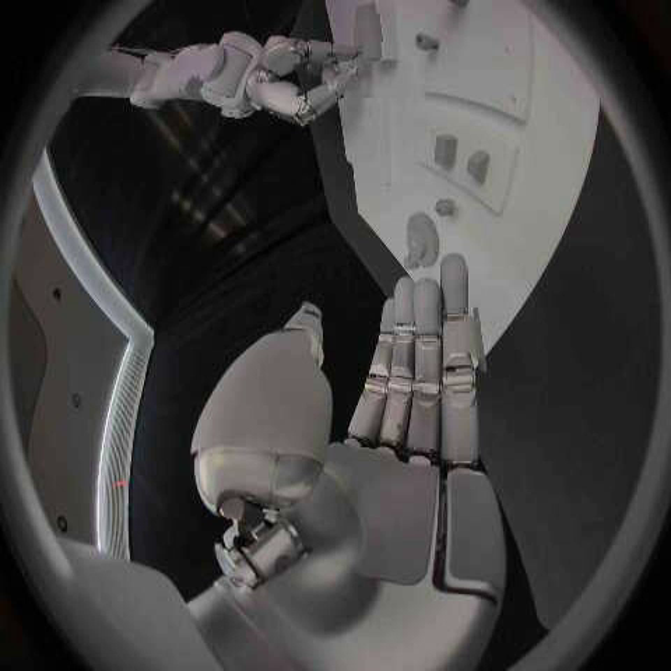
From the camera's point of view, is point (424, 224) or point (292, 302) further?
point (292, 302)

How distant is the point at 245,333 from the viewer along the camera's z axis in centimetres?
104.3

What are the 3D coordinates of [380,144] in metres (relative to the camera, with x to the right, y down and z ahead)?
(0.062, -0.224, 0.218)

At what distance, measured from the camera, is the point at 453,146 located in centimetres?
11.7

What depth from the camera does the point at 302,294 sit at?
1056mm

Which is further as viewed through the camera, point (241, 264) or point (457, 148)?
point (241, 264)

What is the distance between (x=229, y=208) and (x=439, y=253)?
51.57 inches

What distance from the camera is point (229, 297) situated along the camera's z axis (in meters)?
1.23

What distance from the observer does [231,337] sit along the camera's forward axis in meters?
1.06

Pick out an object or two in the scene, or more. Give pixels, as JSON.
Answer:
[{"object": "upright block", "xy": [366, 28]}]

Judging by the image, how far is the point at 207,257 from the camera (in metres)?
1.19

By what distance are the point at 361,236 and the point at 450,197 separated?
0.33m

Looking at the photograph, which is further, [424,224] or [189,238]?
[189,238]

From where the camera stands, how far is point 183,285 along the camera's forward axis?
48.83 inches

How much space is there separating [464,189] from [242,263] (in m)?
1.53

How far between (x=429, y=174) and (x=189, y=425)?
4.299 ft

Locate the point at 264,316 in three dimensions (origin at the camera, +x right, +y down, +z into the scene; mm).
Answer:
(-424, -100, 1057)

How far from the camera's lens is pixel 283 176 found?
1005 millimetres
